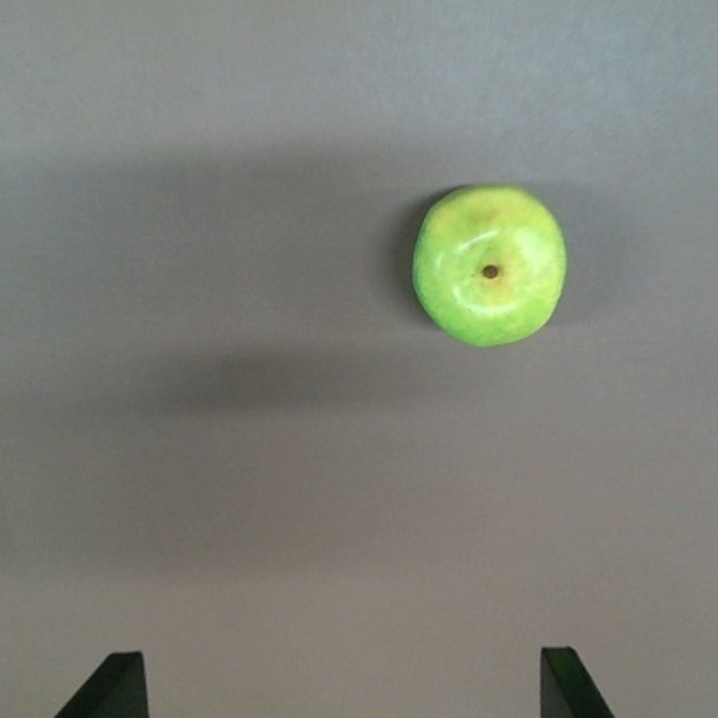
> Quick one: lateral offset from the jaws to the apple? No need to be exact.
60 mm right.
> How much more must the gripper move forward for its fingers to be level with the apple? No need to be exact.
164 mm.
